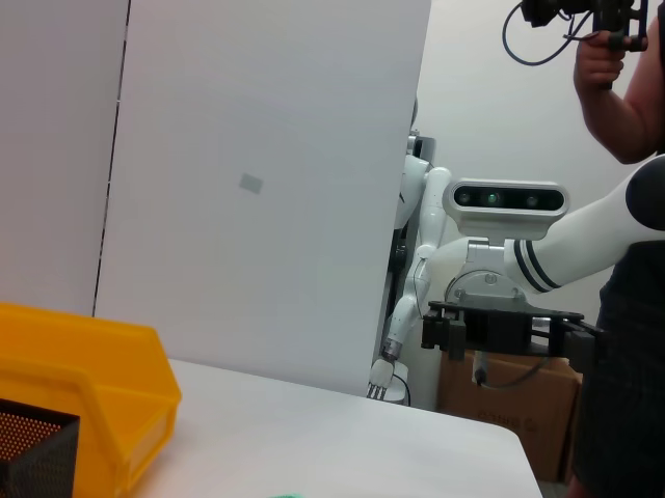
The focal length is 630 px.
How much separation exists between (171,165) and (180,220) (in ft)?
0.252

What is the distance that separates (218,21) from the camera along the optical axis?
0.845 meters

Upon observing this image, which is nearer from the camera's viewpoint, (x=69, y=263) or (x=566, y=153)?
(x=69, y=263)

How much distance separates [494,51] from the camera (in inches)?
99.05

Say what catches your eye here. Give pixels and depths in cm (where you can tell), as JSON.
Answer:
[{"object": "person", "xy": [628, 259]}, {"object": "white table", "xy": [312, 441], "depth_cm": 68.0}, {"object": "yellow trash can", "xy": [87, 384], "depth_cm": 44.5}, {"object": "pen holder", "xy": [32, 455], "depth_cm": 34.7}]

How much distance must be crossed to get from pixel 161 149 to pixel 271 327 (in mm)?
290

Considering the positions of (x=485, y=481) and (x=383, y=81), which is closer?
(x=485, y=481)

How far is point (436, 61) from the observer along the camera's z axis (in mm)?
2551

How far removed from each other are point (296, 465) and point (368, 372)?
0.269 m

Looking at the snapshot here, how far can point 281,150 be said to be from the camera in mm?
854

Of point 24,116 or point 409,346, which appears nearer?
point 24,116

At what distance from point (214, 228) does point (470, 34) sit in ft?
6.489

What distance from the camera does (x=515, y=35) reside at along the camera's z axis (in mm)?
2490

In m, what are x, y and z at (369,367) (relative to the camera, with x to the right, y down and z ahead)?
(0.060, 0.160, 0.869)

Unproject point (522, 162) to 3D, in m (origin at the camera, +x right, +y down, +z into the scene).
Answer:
(0.788, -0.360, 2.553)

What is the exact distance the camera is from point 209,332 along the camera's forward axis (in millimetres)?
895

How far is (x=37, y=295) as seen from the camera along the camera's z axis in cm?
77.4

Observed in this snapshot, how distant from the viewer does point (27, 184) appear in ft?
2.331
